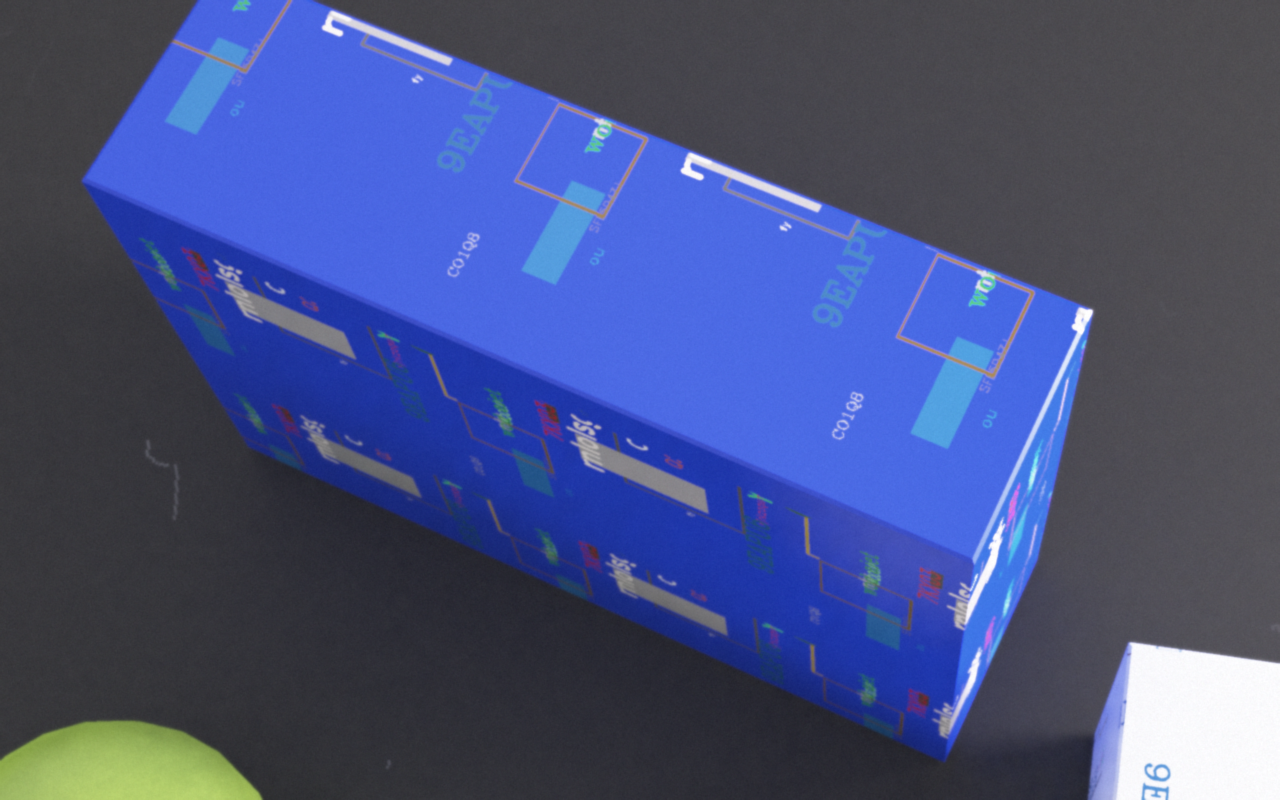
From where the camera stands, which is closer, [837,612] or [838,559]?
[838,559]

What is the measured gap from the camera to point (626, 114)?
2.186 feet

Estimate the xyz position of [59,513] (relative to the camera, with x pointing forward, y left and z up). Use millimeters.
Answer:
(632, 157, -31)

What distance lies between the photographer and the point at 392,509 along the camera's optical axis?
2.037ft

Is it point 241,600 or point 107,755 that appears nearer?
point 107,755

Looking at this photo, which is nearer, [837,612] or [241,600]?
[837,612]

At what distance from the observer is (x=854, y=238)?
0.475 m

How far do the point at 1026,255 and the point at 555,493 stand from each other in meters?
0.173

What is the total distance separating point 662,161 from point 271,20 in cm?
9.3

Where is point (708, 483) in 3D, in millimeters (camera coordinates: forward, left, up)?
(478, -14, -17)

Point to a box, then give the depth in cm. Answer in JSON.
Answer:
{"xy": [602, 355], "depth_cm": 46.9}

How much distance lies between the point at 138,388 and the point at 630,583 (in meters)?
0.160

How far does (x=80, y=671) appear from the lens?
0.614 m

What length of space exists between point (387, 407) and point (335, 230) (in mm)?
65

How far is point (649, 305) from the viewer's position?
0.473 meters

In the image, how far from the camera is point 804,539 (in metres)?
0.481

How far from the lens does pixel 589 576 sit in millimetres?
587

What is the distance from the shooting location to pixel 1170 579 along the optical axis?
0.599 meters
